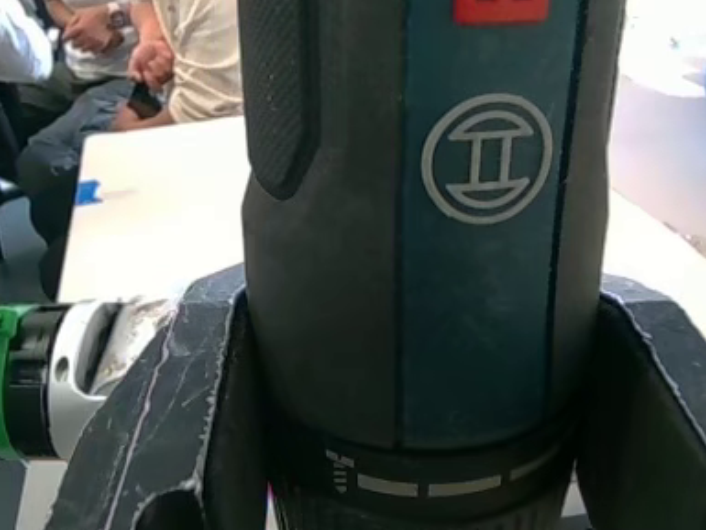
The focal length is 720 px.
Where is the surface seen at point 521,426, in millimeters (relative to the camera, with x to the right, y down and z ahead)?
(17, 16, 72)

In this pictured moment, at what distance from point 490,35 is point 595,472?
0.169 feet

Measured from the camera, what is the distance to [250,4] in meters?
0.06

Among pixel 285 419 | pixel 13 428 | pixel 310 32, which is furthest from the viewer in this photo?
pixel 13 428

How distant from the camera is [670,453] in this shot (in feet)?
0.21

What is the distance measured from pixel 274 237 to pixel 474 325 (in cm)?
2.0

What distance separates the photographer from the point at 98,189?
58.1 cm

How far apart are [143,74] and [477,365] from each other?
1.18 metres

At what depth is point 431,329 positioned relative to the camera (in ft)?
0.21

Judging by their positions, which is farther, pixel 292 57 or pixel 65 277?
pixel 65 277

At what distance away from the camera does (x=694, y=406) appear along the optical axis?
2.45 inches

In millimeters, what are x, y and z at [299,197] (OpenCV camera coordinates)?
(-5, -6, 63)

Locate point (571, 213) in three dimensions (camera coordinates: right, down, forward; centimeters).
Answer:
(1.9, -0.5, 6.3)

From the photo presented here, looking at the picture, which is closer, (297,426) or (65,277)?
(297,426)

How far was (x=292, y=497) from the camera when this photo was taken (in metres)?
0.08

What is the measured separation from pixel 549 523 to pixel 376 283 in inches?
1.66

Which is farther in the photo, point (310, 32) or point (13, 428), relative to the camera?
point (13, 428)

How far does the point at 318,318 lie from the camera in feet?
0.22

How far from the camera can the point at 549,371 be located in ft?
0.23

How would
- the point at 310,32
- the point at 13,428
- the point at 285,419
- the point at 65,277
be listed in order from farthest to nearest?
the point at 65,277 → the point at 13,428 → the point at 285,419 → the point at 310,32

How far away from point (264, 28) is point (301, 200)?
15 mm

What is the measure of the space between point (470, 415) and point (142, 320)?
23.4cm

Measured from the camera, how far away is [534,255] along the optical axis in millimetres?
63
